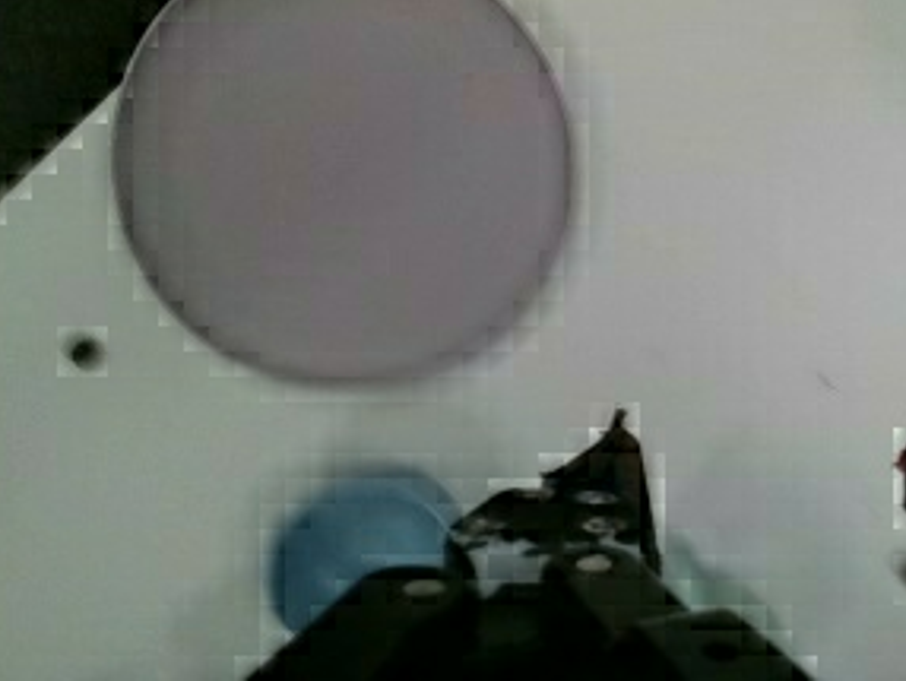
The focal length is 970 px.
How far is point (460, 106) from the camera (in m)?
0.517
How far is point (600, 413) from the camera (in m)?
0.532
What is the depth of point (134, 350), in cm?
51.8
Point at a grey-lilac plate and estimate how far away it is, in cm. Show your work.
Position in the image: (340, 159)
Endpoints: (112, 158), (568, 158)
Size in the image = 568 - 112 = 456 px
Physical size ≈ 23.8 cm
Distance = focal length * physical size / size in the image = 970 * 23.8 / 456 = 50.6 cm
